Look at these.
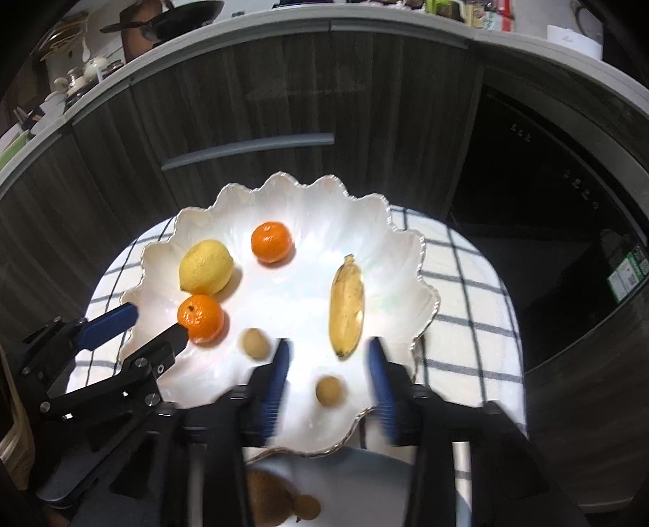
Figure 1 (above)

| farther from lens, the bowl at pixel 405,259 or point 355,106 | Point 355,106. |
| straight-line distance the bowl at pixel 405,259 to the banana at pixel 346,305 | 0.07 m. |
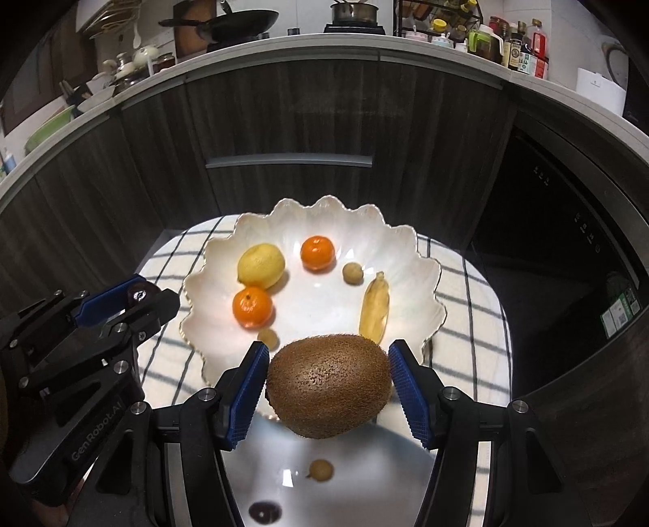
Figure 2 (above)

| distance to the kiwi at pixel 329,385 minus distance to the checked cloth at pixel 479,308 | -0.21 m. |
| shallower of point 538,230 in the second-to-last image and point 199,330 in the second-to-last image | Point 199,330 in the second-to-last image. |
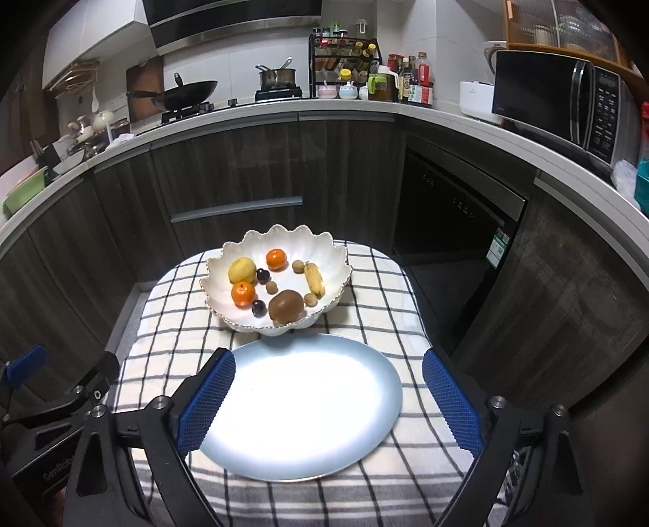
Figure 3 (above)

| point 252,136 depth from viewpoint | 0.77 m. |
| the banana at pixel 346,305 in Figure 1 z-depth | 0.21 m. |
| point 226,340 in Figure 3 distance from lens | 0.41 m. |
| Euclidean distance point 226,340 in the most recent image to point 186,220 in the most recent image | 0.77 m. |
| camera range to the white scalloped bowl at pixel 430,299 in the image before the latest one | 0.25 m. |
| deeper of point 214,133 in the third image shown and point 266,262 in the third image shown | Point 214,133 in the third image shown. |
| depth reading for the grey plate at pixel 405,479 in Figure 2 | 0.18 m. |
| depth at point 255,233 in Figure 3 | 0.55 m. |
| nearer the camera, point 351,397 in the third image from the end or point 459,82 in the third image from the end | Point 351,397 in the third image from the end. |
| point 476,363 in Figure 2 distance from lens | 0.25 m. |
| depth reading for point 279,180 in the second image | 0.80 m. |
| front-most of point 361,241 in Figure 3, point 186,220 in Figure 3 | Point 186,220 in Figure 3. |
